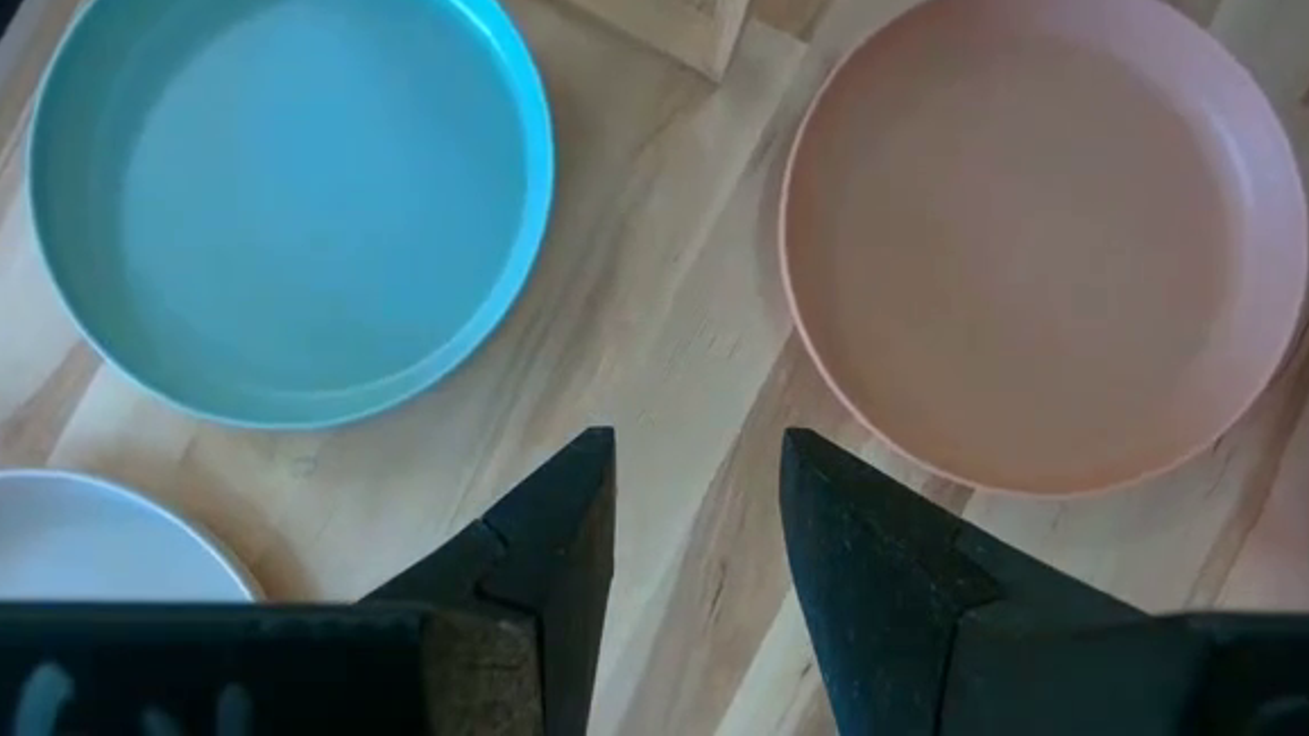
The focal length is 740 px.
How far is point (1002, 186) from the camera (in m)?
0.275
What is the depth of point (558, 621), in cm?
6.3
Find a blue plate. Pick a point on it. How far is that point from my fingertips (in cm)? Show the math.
Where the fingertips would meet: pixel (709, 463), depth ≈ 11.0 cm
Blue plate: pixel (286, 166), depth ≈ 27.6 cm
Forward = object depth − fingertip depth = 27.6 − 11.0 = 16.6 cm
Right of the fingertips ≈ -14.4 cm
Down from the fingertips ≈ -8.3 cm
Distance = √(forward² + right² + down²) = √(16.6² + (-14.4)² + (-8.3)²) = 23.5 cm
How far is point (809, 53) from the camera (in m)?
0.280
